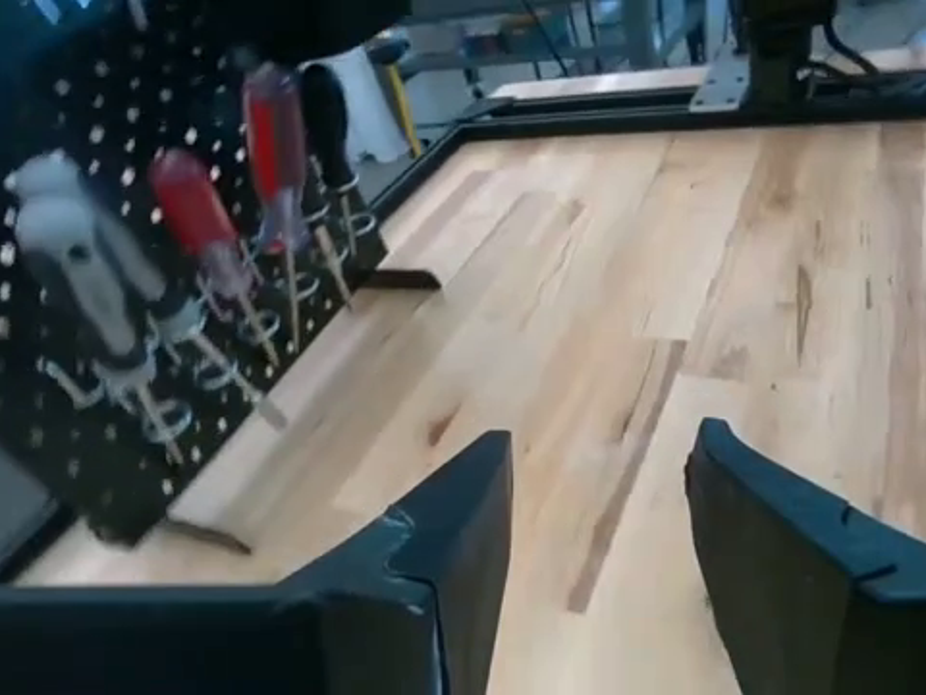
Q1. Which half of the picture (left or right) would you mask so that the part of the peg board near (105,89) stays visible?
A1. right

Q2. If air were blown at the red handle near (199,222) from the outside inward toward the photo's middle, which way would the red handle be pushed, left or right?
A2. right

Q3. If a marble started at the red handle and rolled straight toward the right edge of the photo, would it cross the photo's centre line?
A3. yes

